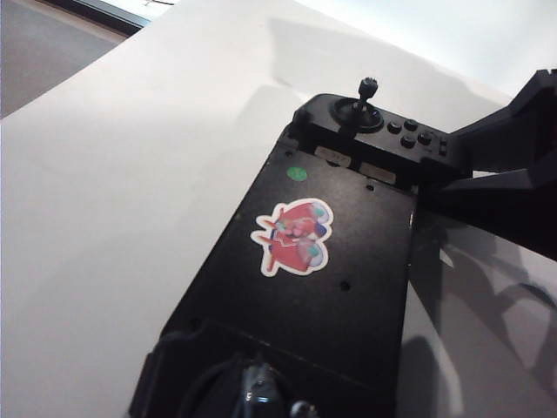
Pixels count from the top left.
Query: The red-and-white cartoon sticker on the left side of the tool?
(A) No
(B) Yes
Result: A
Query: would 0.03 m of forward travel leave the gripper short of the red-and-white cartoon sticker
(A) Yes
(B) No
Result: A
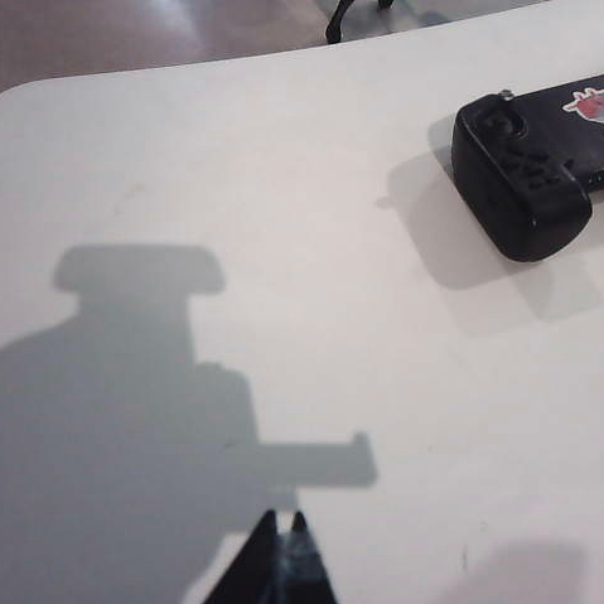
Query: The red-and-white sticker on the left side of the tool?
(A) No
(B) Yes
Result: A
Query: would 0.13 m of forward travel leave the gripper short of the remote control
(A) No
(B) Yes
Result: B
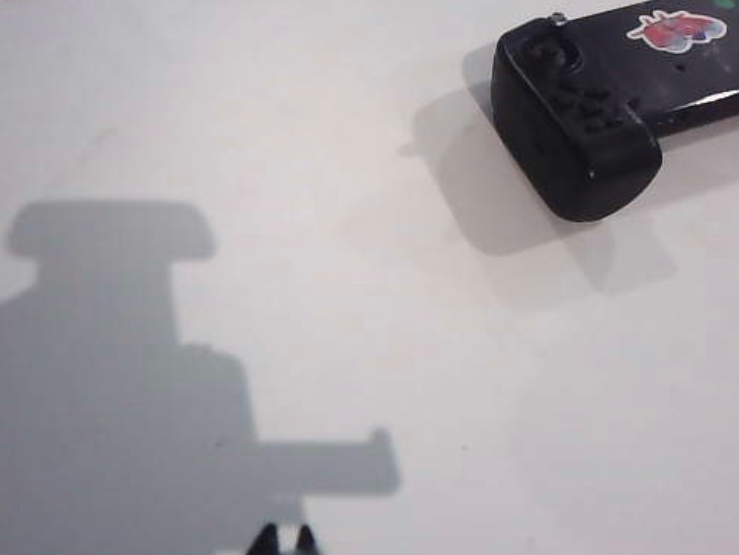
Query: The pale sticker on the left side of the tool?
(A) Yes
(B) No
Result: B
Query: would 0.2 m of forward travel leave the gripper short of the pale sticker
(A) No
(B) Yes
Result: B
